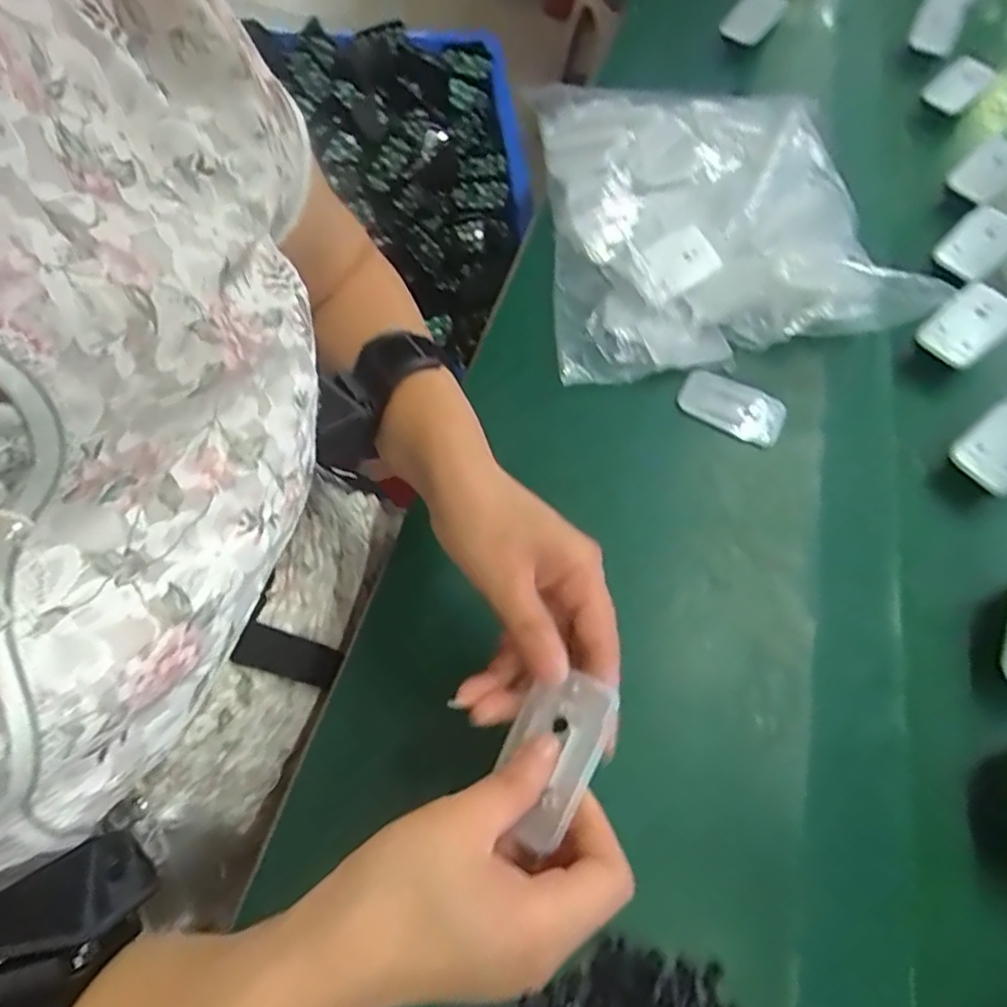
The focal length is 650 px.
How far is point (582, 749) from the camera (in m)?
0.265
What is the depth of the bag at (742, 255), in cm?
53.1
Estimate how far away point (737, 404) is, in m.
0.448
